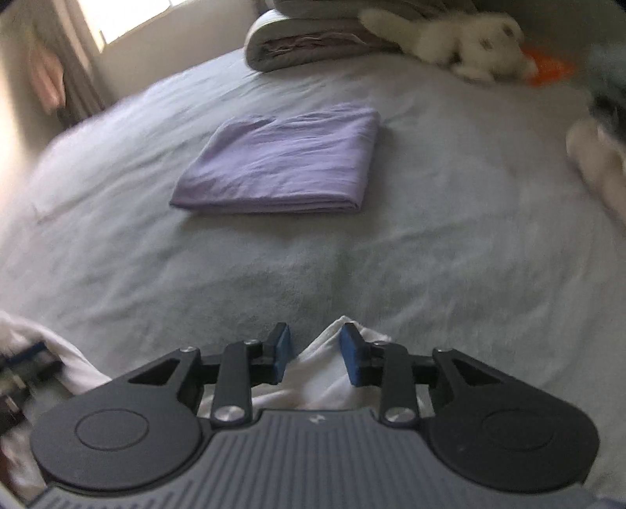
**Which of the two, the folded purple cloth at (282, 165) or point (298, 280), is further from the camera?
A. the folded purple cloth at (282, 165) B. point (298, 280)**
A.

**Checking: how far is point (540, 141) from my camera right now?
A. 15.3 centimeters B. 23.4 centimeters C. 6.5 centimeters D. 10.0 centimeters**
B.

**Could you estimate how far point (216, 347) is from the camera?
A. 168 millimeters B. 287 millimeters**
A.

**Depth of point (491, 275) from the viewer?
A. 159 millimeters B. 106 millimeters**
A.

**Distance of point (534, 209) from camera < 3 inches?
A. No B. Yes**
A.

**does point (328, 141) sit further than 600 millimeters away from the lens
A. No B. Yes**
A.

